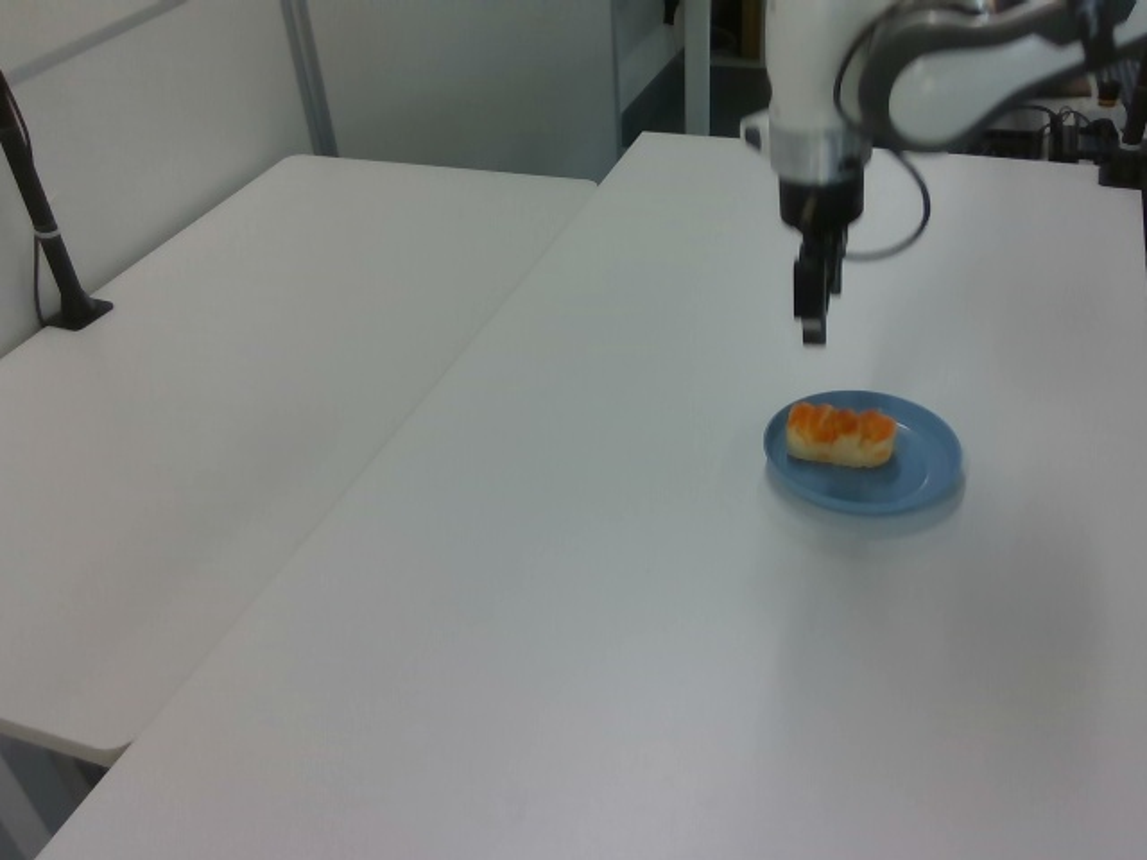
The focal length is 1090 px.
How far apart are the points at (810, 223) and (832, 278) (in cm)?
6.0
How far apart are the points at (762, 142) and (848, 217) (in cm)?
10.2
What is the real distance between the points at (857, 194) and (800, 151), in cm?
7.6
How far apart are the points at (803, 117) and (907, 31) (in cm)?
12.9
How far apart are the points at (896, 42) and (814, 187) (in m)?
0.199
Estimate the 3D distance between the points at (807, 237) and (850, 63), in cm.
16.1
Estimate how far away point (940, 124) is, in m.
0.798
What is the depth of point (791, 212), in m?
0.979
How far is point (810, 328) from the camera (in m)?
1.020
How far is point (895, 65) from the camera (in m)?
0.790
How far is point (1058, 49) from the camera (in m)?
0.766
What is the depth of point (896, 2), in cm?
85.1
